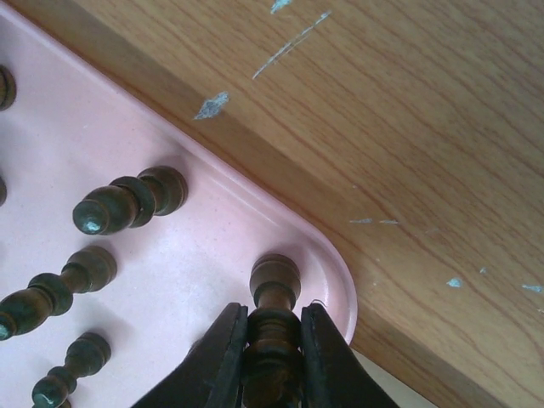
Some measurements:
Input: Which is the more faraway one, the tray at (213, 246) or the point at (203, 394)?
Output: tray at (213, 246)
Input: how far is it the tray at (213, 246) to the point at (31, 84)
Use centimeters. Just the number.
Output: 8.5
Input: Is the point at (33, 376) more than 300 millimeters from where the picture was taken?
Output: no
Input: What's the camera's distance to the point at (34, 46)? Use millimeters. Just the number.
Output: 110
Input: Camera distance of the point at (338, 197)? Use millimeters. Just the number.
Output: 111
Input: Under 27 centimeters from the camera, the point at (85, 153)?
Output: yes
